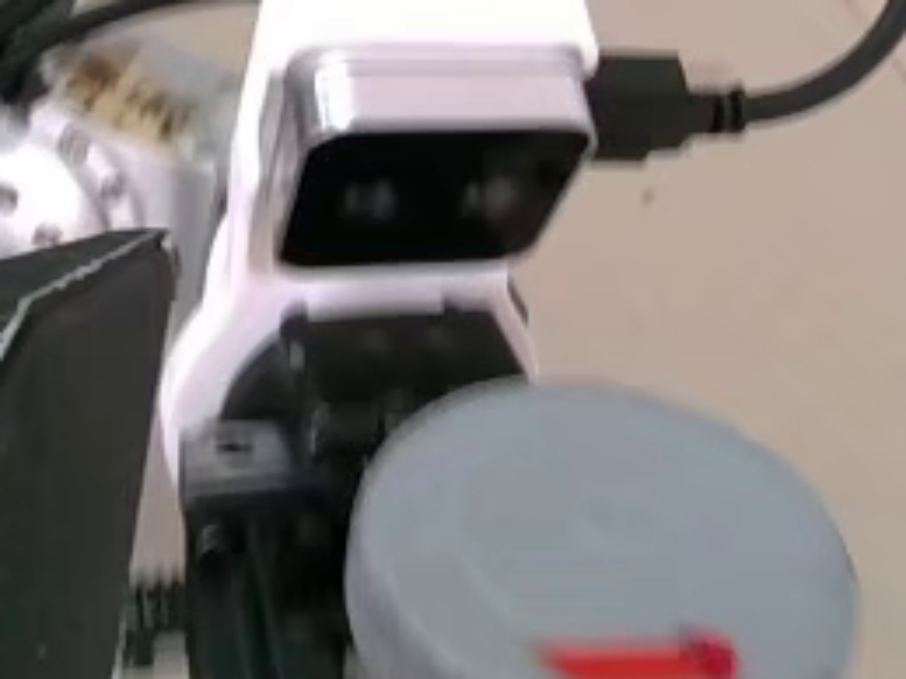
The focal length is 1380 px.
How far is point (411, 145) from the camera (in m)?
0.193
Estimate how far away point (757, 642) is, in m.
0.136
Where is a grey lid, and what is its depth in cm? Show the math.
Location: (536, 526)
Edges: (355, 532), (850, 640)
Span in pixels = √((850 - 355)² + (640 - 532)²) = 507 px
Real span ≈ 5.2 cm
Depth = focal length · real span / span in pixels = 1380 · 5.2 / 507 = 14.2 cm
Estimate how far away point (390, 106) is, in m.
0.189
